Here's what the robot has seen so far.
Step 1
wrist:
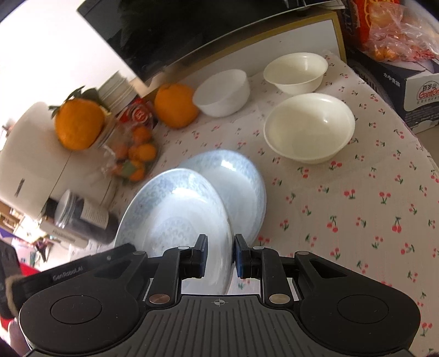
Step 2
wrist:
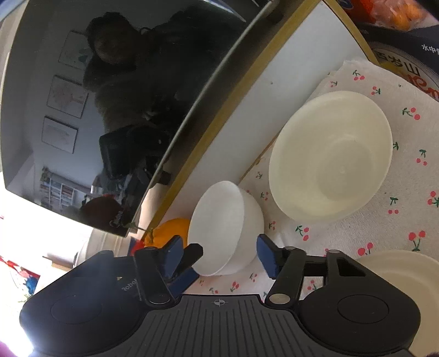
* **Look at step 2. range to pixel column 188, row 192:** 11.9 inches
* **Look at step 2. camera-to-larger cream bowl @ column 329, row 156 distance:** 6.9 inches
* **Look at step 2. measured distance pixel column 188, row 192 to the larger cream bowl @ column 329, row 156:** 8.0 inches
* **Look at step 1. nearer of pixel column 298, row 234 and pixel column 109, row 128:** pixel column 298, row 234
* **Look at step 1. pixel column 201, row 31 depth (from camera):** 11.1 inches
